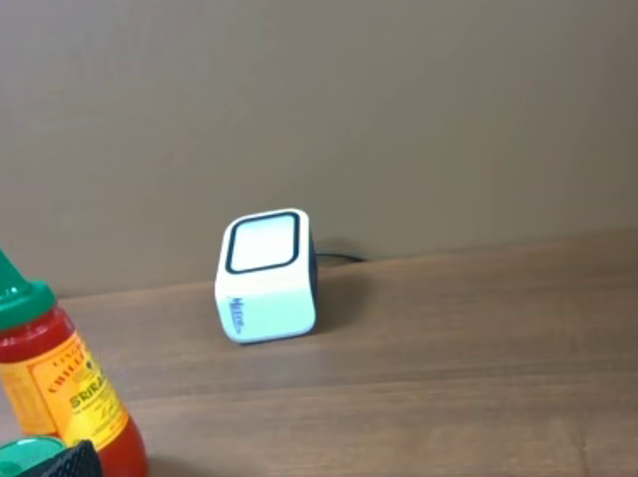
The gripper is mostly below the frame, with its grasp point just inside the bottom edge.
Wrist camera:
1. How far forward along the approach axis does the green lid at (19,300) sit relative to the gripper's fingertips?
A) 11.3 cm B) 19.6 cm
B
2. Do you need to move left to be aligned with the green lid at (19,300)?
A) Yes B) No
A
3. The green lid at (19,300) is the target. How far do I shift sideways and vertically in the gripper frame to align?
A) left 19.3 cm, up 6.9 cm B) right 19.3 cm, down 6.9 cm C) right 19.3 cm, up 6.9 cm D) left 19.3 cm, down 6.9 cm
D
